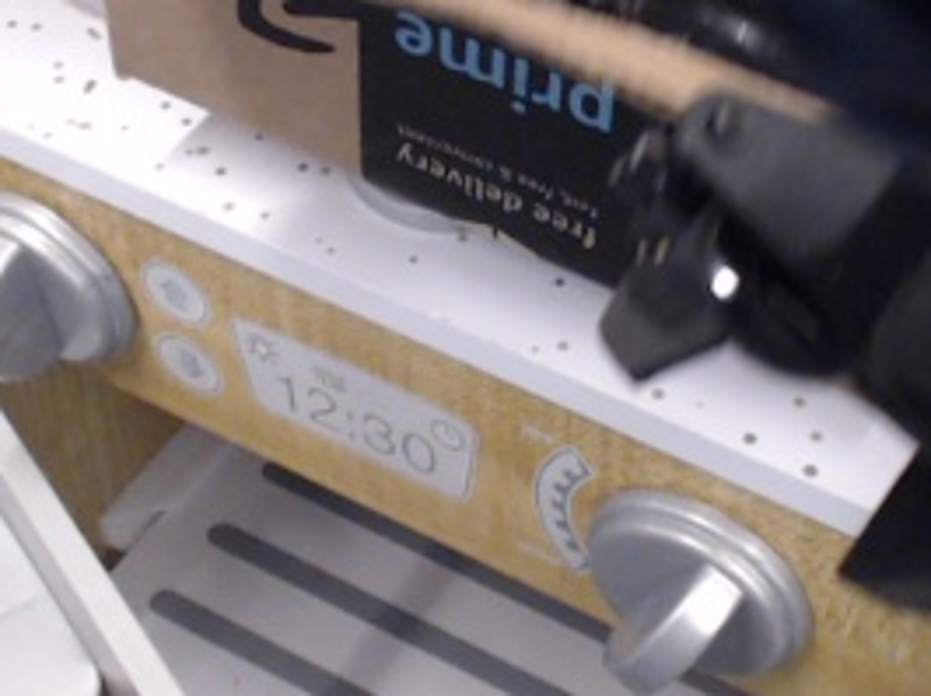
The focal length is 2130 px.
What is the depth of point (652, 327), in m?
0.30
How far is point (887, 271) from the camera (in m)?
0.28
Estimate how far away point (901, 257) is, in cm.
27.8
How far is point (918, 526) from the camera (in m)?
0.33
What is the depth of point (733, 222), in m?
0.28
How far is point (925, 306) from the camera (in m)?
0.26
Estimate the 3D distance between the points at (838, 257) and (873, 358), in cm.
1.4
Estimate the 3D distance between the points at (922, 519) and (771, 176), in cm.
8.2
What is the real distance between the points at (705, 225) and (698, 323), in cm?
1.4
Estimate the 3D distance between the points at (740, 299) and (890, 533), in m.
0.07
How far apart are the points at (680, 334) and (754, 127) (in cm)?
3.5
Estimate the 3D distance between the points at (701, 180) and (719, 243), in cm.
1.5
